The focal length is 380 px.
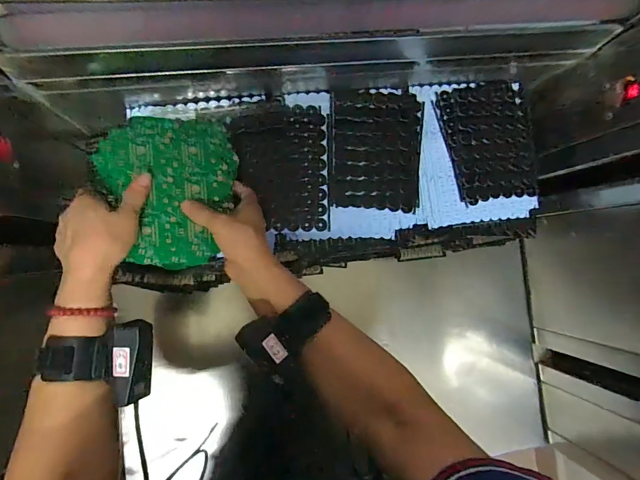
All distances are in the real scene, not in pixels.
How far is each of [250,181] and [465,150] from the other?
309 millimetres

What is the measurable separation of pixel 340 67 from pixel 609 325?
535mm

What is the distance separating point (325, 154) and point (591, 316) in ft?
1.560

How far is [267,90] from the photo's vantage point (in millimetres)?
516

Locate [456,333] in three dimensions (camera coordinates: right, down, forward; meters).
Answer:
(0.295, 0.203, 0.851)

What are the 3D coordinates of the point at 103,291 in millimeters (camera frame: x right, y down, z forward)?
(-202, 47, 346)

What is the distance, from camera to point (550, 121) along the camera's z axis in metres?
0.595

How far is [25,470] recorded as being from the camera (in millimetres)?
290

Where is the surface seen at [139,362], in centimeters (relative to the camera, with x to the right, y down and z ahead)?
(-16.1, 10.8, 33.1)

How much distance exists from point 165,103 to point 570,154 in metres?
0.581

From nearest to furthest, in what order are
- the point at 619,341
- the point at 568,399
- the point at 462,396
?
the point at 619,341
the point at 568,399
the point at 462,396

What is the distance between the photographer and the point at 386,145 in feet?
1.760

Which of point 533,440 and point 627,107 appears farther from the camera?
point 533,440

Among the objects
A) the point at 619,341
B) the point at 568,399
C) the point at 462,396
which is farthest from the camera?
the point at 462,396

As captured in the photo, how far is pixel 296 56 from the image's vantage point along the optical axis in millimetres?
504

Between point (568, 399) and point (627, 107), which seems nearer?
point (627, 107)

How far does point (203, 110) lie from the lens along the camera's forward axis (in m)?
0.502

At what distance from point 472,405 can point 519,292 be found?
0.941 ft

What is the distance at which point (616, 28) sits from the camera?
1.569 feet

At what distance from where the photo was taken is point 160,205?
16.37 inches

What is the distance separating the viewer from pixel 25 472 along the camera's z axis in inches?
11.41

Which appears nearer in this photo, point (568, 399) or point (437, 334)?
point (568, 399)

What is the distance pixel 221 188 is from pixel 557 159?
50.5 cm
